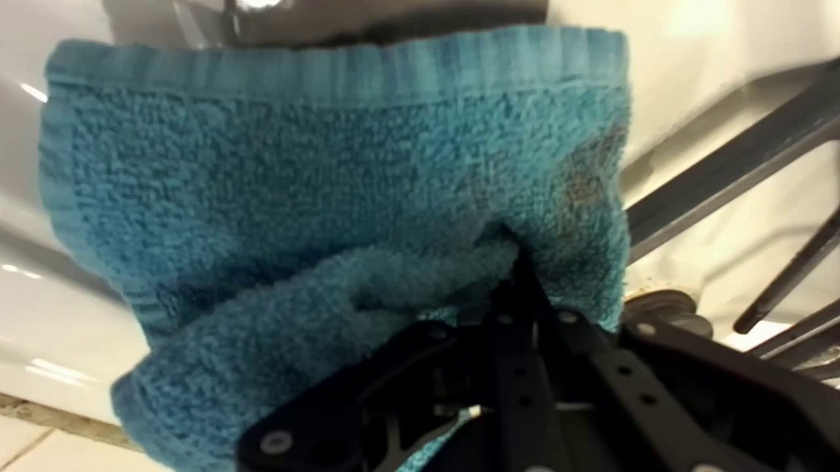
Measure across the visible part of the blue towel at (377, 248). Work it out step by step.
Physical size ≈ 14.6 cm
Edges: (75, 258), (627, 240)
Size in the image = sqrt((627 - 75)^2 + (258 - 240)^2) = 552 px
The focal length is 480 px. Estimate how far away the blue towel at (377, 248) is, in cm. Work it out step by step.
Distance from the camera = focal length * physical size / size in the image = 480 * 14.6 / 552 = 12.7 cm
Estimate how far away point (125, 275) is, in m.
0.119
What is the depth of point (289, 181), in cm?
11.6
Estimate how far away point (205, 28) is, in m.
0.118
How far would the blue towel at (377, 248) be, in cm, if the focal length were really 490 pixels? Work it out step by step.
Distance from the camera = focal length * physical size / size in the image = 490 * 14.6 / 552 = 13.0 cm
